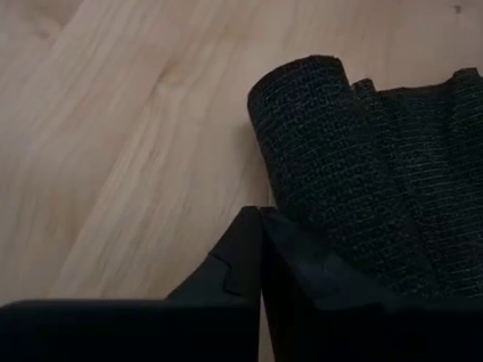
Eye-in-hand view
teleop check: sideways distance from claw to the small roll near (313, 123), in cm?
Should be 1.9 cm right.
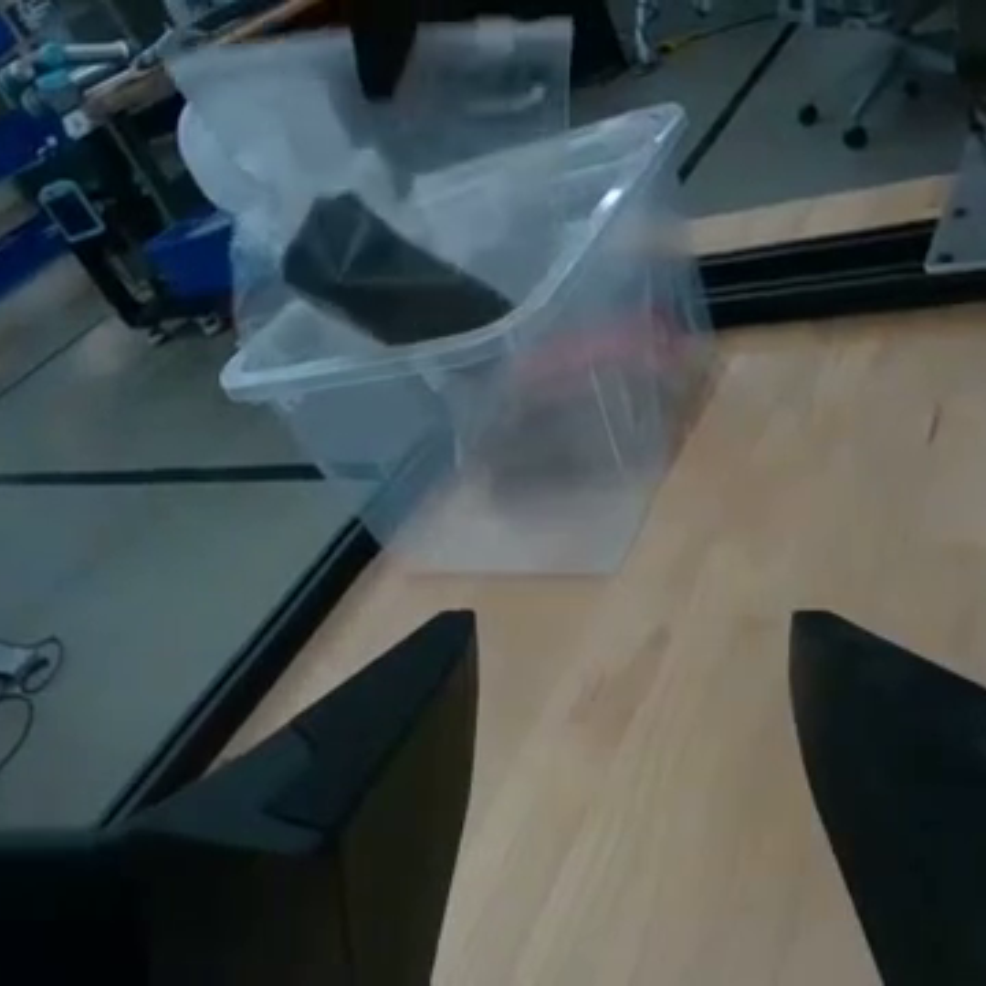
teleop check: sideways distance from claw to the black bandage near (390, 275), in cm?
Should be 8.3 cm left.
